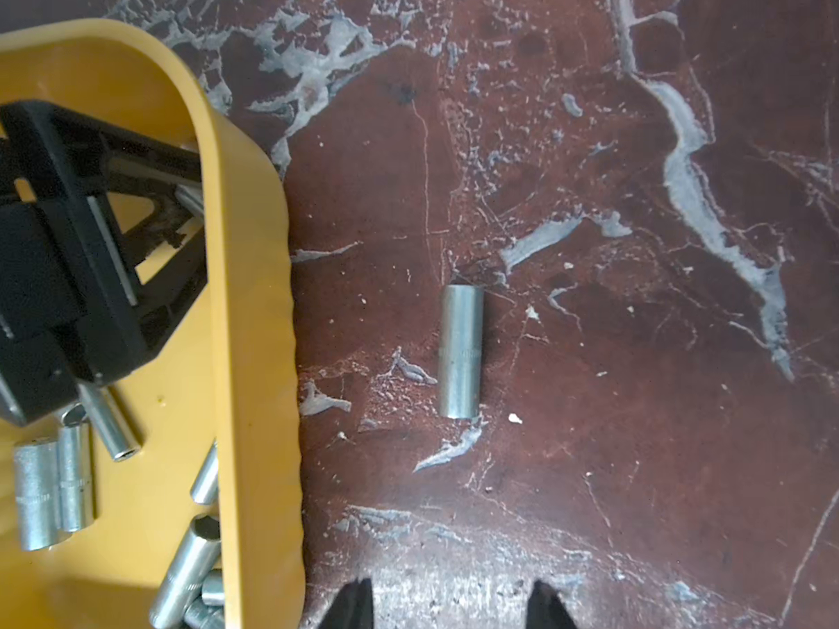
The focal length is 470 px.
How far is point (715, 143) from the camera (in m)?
0.173
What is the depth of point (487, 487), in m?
0.194
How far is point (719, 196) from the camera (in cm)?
17.3
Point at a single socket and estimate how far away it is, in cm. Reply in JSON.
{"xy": [460, 353], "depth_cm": 18.0}
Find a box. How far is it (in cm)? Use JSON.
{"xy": [255, 363], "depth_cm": 16.0}
